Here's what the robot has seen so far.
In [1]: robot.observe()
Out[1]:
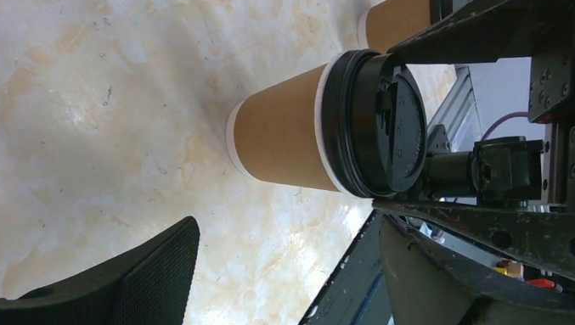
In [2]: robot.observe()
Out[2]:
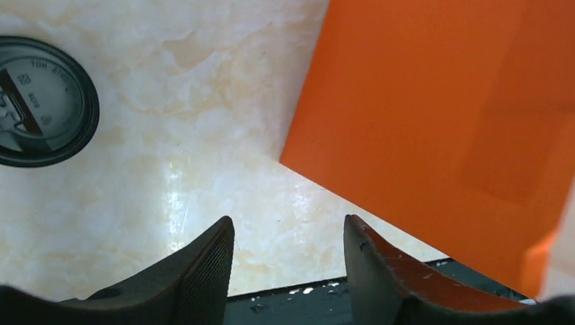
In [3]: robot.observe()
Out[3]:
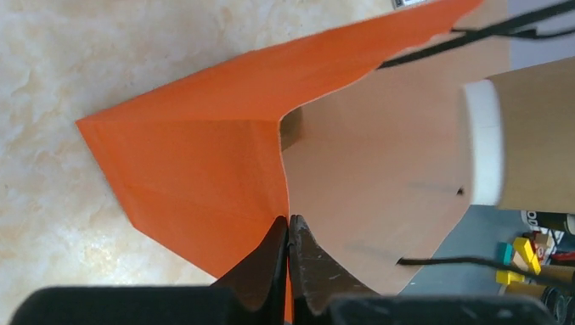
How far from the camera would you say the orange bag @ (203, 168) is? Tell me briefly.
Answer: Somewhere near 17.9 cm.
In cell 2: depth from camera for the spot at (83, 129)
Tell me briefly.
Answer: 28.6 cm.
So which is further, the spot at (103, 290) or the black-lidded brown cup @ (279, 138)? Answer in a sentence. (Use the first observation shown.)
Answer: The black-lidded brown cup @ (279, 138) is further.
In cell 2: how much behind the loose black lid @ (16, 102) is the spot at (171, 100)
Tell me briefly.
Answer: By about 6.4 cm.
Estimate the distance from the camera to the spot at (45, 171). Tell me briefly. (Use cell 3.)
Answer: Approximately 32.7 cm.
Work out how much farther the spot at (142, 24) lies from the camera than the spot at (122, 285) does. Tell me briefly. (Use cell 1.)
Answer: 13.9 cm farther.
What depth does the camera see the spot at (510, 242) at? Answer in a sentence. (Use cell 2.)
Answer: It's about 15.4 cm away.
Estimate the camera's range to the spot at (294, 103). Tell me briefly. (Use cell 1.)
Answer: About 20.8 cm.
